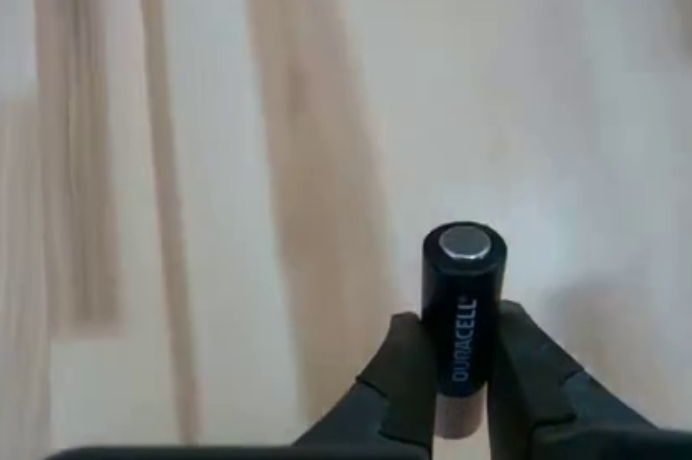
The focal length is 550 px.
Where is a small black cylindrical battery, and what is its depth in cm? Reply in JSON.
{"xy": [464, 249], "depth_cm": 9.2}
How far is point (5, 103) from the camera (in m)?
0.217
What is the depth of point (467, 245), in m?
0.092
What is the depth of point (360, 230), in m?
0.204
